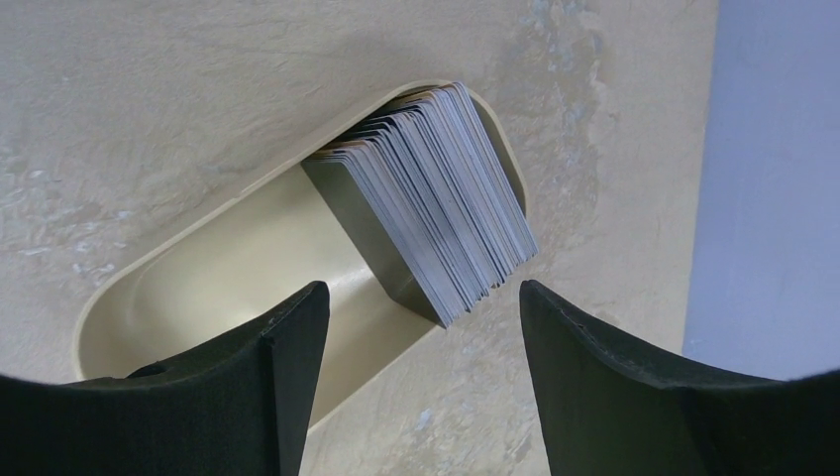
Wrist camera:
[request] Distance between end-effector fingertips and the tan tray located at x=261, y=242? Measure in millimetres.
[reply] Approximately 94 mm.
